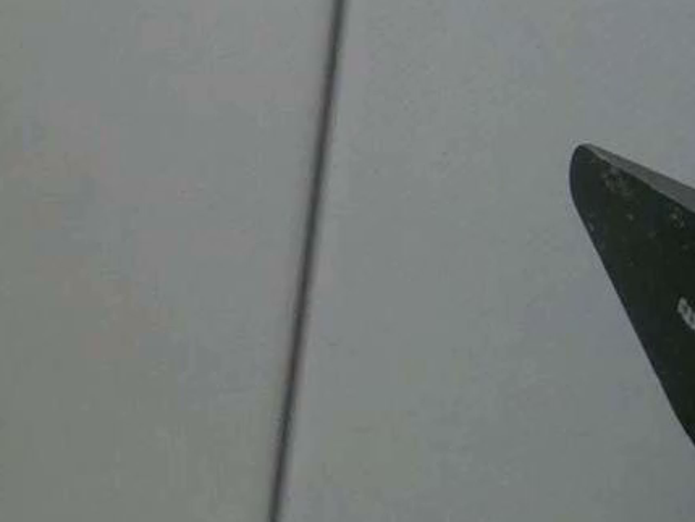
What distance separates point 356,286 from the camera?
0.554 meters

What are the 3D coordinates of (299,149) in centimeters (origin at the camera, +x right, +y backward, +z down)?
(-3.3, -52.7, -5.6)

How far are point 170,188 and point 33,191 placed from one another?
99mm

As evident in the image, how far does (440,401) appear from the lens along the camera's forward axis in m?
0.580

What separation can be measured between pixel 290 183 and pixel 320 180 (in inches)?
0.80

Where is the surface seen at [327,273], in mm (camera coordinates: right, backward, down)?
(-16, -550, 6)

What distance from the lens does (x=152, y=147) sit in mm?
519

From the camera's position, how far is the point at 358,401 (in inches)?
22.70

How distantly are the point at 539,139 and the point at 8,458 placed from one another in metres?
0.423

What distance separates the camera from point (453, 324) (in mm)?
563

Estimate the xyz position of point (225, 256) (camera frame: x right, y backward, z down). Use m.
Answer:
(-0.085, -0.543, -0.002)

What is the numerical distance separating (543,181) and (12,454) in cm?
41.4

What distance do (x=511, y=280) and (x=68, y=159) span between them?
30.4cm

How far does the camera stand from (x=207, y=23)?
1.643 ft

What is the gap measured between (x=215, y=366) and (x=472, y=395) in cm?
17.8

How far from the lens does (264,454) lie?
58.7 centimetres

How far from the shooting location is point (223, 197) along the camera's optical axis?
20.94 inches

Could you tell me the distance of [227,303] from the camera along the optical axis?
21.75 inches
